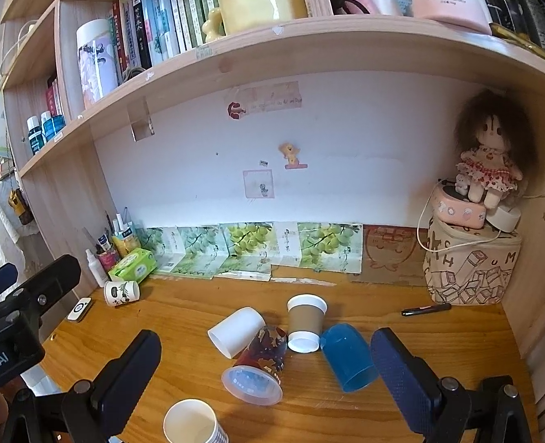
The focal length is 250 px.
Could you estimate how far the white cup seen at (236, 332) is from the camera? 15.3 inches
